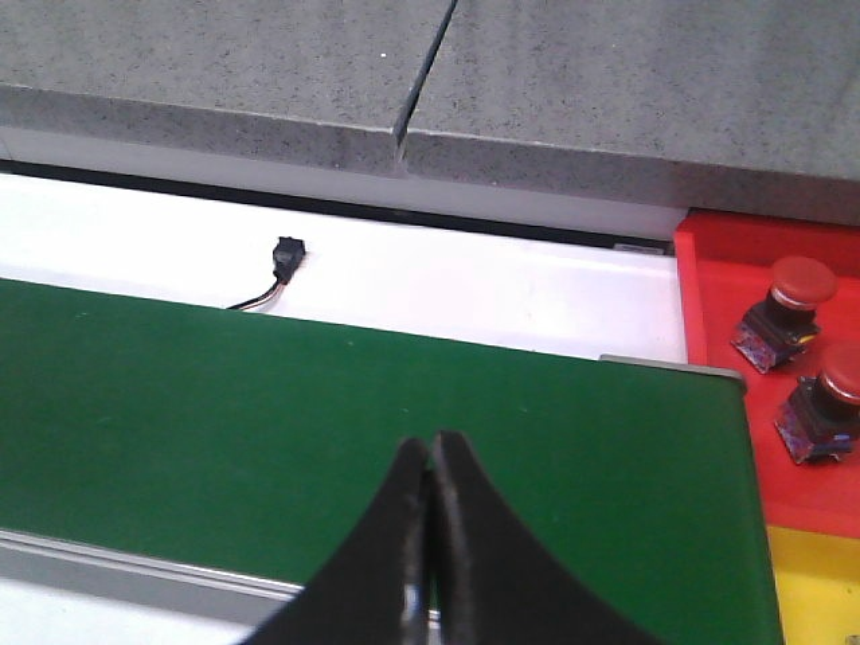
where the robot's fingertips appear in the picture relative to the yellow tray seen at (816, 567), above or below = above
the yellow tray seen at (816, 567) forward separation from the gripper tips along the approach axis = 18.7 centimeters
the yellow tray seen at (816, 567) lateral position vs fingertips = 20.3 centimeters right
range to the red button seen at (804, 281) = 40.5 centimeters
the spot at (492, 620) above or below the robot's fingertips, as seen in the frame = below
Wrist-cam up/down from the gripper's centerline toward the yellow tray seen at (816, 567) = down
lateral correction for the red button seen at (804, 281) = right
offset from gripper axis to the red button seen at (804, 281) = 22.4 centimeters right, then 5.7 centimeters down
